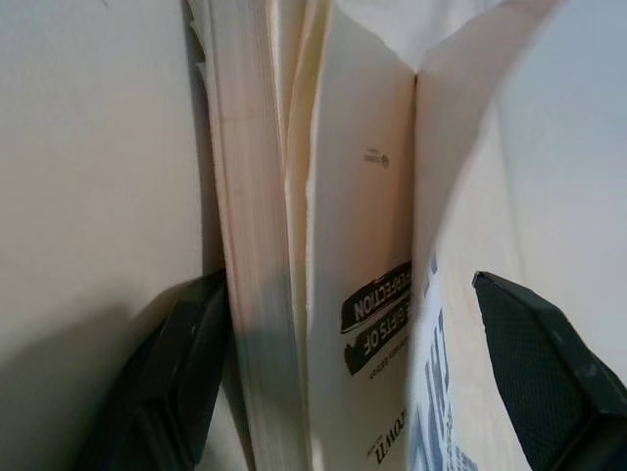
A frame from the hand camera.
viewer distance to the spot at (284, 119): 8.2 cm
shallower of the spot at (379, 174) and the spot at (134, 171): The spot at (134, 171)
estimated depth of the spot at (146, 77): 8.0 cm
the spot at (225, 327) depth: 9.0 cm
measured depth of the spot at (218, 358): 8.7 cm
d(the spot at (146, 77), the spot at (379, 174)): 6.6 cm
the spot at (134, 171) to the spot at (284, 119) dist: 3.2 cm
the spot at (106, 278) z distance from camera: 7.4 cm
